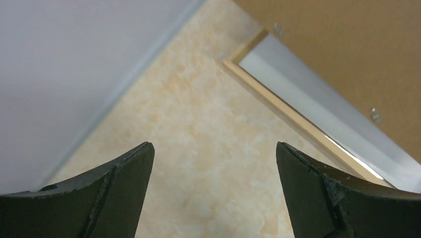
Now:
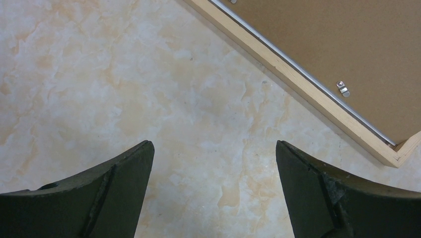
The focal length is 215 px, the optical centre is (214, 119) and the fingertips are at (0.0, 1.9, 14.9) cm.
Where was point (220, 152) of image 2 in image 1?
[264, 189]
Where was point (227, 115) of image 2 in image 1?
[271, 163]
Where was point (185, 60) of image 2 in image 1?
[243, 122]
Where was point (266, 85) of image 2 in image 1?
[301, 143]
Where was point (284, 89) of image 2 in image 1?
[315, 147]
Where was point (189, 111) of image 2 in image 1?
[244, 158]
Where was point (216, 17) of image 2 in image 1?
[264, 94]
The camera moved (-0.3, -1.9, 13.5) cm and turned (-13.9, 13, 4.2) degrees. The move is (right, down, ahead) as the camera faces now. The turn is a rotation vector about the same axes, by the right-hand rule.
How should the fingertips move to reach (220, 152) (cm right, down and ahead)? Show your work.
In image 1: (264, 189)
Lens distortion: small, but the parallax is too slight for a reliable depth
Depth by eye ≈ 30.0 cm
Right of the camera = (x − centre x) × depth / focal length = (220 − 214) × 30.0 / 215 = 0.8 cm
Down from the camera = (y − centre y) × depth / focal length = (152 − 119) × 30.0 / 215 = 4.6 cm
From the fingertips = (right, down, depth) − fingertips = (0.8, 4.6, 30.0) − (0.0, 1.9, 14.9) = (0.8, 2.7, 15.1) cm
Between the fingers? no
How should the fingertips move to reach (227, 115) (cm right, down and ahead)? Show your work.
In image 1: (271, 163)
Lens distortion: small
Without the rotation = (271, 163) rotated by (13.9, -13, -4.2) degrees = (221, 107)
Parallax in y = 107 − 115 = -8 px, too small to triangulate
Depth by eye ≈ 30.2 cm
Right of the camera = (x − centre x) × depth / focal length = (227 − 214) × 30.2 / 215 = 1.8 cm
Down from the camera = (y − centre y) × depth / focal length = (115 − 119) × 30.2 / 215 = -0.6 cm
From the fingertips = (right, down, depth) − fingertips = (1.8, -0.6, 30.2) − (0.0, 1.9, 14.9) = (1.8, -2.5, 15.3) cm
Between the fingers? no
